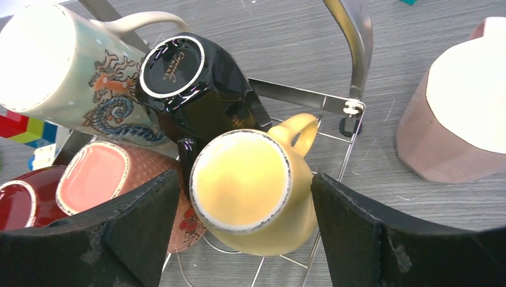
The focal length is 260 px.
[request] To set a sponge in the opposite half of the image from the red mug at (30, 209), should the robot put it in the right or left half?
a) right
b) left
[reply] a
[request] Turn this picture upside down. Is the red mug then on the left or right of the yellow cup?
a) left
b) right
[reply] b
